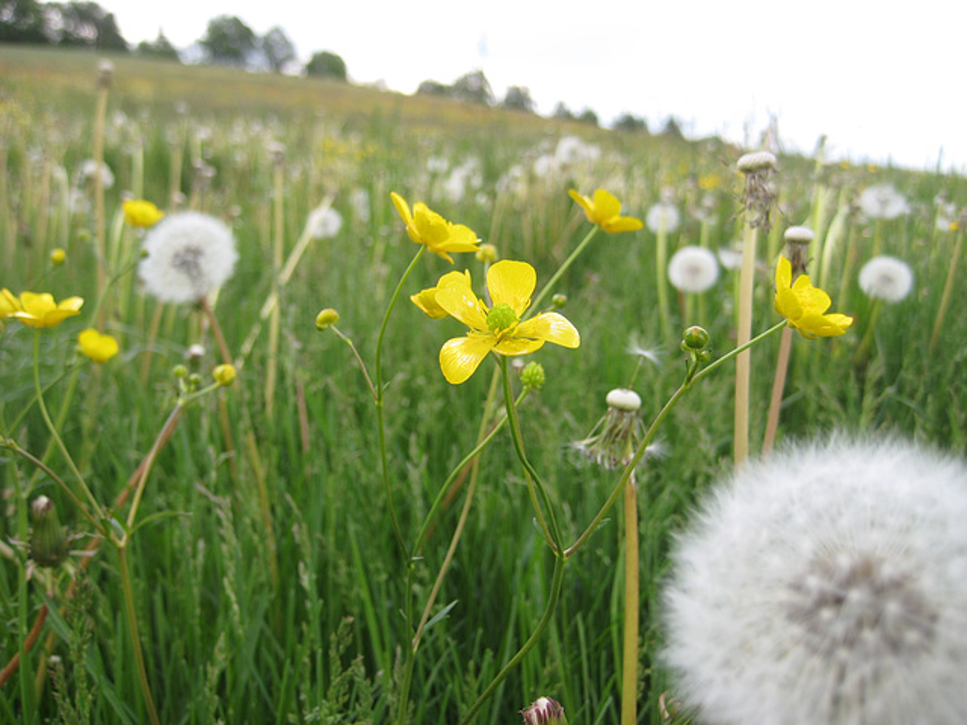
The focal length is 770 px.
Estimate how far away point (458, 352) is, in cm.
14.8
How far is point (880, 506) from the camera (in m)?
0.122
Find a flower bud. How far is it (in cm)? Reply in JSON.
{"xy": [47, 533], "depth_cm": 18.7}
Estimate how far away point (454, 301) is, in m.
0.148
